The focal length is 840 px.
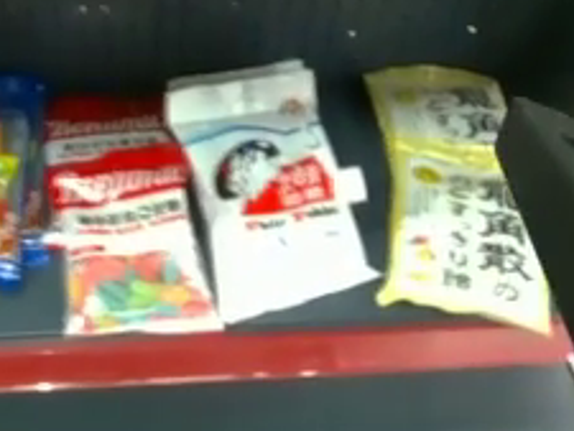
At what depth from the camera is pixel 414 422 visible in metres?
1.085

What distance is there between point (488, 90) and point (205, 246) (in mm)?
341

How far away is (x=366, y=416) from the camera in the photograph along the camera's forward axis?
1.078 meters

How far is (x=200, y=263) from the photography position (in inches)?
27.25

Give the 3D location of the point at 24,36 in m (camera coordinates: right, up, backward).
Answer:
(-0.247, 0.168, -0.758)

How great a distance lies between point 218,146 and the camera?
0.733 meters

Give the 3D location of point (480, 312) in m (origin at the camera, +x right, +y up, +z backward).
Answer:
(0.146, -0.075, -0.708)

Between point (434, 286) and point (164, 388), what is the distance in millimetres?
456

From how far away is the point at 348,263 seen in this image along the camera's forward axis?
71.9 cm

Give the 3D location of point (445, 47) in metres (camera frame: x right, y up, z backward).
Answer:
(0.153, 0.169, -0.881)

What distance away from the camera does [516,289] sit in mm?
724

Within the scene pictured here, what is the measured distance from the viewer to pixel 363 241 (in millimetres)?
750

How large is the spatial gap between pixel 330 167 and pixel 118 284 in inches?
8.29

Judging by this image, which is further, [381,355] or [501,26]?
[501,26]

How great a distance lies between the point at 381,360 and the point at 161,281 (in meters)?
0.191

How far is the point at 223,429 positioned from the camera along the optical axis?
3.386 feet

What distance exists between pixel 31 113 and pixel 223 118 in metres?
0.180

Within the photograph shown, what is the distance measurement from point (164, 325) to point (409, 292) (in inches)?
7.76

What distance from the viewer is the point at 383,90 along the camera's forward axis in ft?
2.816
